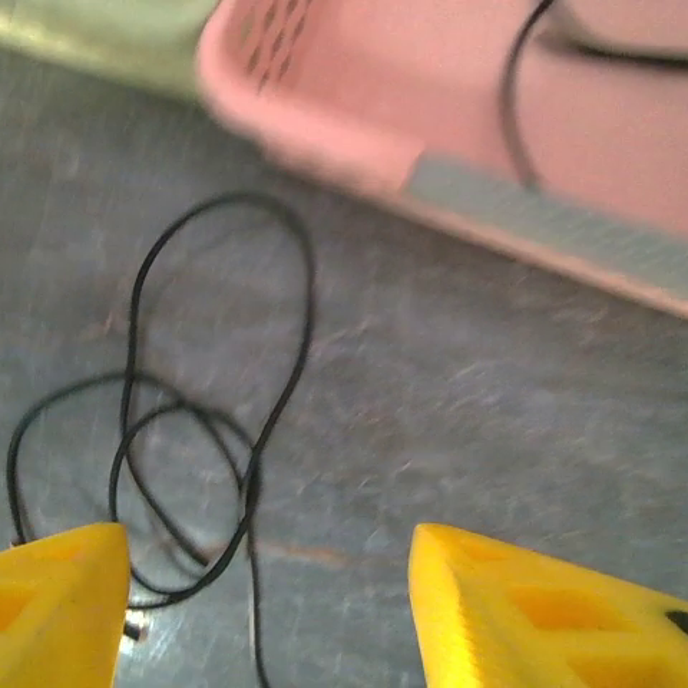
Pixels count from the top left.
Holding the gripper in place, does the pink basket at (x=367, y=96) have to shift left to align with it horizontally? Answer: yes
Pick the green basket at (x=135, y=42) as your reference: is the pink basket at (x=367, y=96) to the left or to the right in the frame? Answer: right
If the camera-carrying gripper advances 20 centimeters, do the fingertips travel past the point even with the green basket at (x=135, y=42)? Answer: yes
